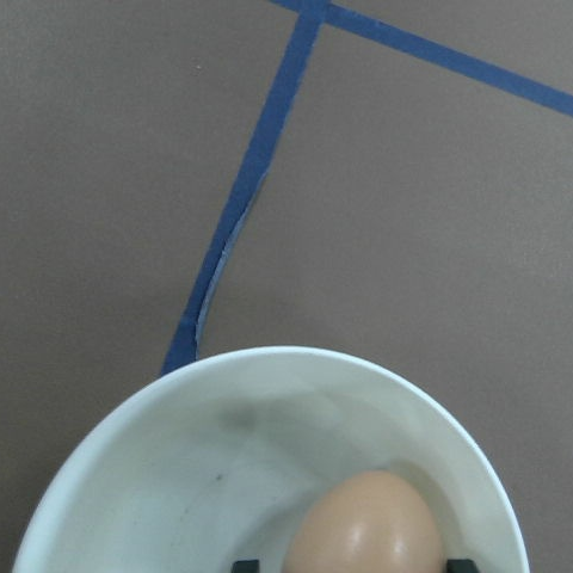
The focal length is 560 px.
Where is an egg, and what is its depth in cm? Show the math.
Location: (370, 525)
Opposite edges: (303, 521), (435, 521)
Size in the image = 435 - 303 = 132 px
Real size ~ 3.9 cm
Depth = focal length * real size / size in the image = 560 * 3.9 / 132 = 16.5 cm
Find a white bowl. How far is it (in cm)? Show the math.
Location: (198, 478)
Opposite edges: (67, 460), (486, 460)
Size in the image = 486 - 67 = 419 px
Real size ~ 11.8 cm
Depth = focal length * real size / size in the image = 560 * 11.8 / 419 = 15.8 cm
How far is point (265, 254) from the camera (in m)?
0.197
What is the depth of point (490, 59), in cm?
23.3
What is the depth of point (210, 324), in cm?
18.8
